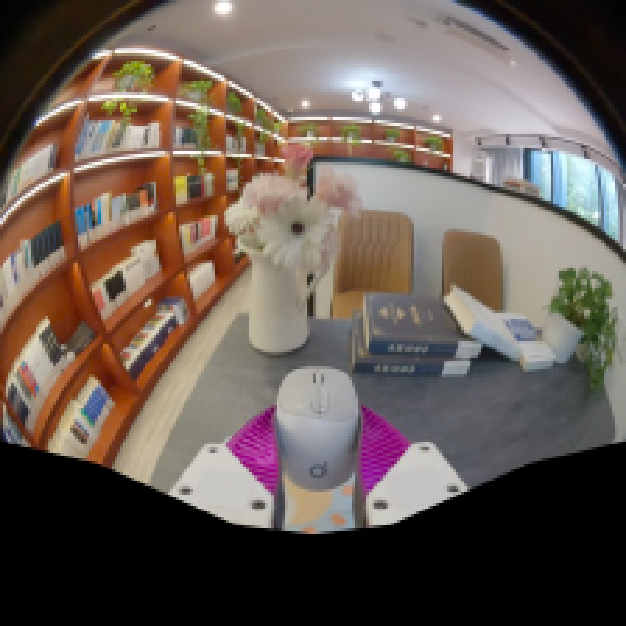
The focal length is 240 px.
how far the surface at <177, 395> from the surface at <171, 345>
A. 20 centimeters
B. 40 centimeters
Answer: B
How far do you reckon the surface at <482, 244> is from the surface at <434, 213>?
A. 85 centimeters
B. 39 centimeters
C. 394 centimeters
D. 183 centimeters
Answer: B
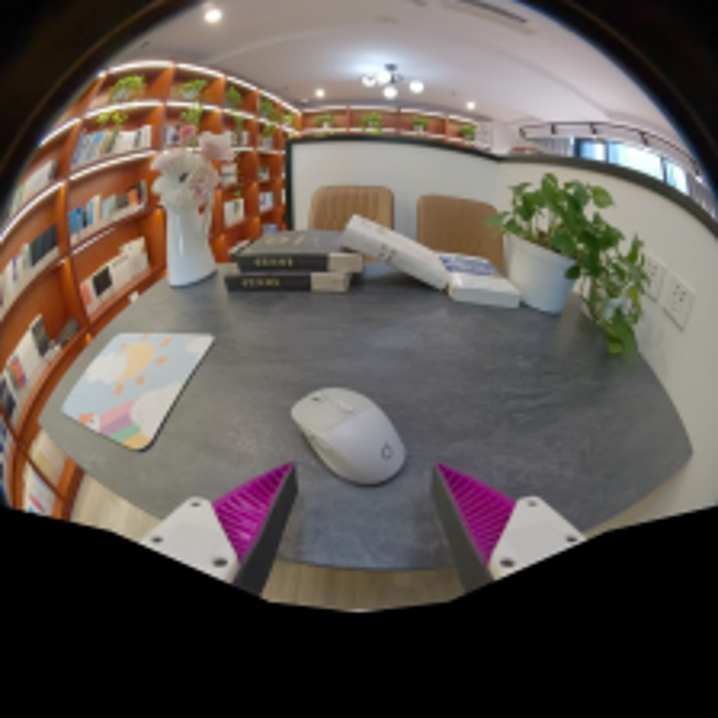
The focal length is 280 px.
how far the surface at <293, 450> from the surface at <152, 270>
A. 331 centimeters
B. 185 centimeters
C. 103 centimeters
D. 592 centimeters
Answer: B
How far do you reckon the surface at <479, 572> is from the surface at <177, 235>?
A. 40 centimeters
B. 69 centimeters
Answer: B
